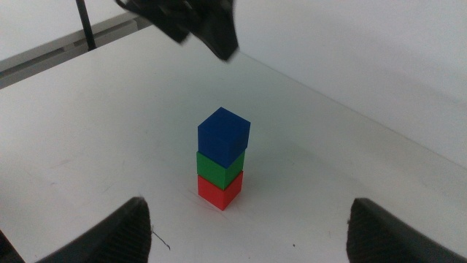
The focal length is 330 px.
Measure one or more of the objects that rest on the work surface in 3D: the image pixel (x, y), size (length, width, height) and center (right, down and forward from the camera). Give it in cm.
red cube: [220, 198]; [6.8, 3.6, 4.2]; [-2.0, 9.4, 50.4] cm

